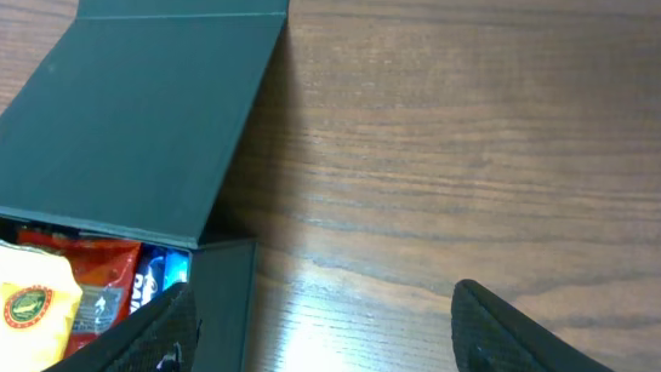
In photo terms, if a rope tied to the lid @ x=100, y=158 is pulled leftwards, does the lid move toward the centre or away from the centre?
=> Away from the centre
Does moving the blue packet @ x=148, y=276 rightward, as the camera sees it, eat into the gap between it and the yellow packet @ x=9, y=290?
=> No
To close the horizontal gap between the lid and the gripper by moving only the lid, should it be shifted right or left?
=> Right
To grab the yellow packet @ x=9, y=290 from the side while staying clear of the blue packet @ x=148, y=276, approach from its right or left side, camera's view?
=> Left
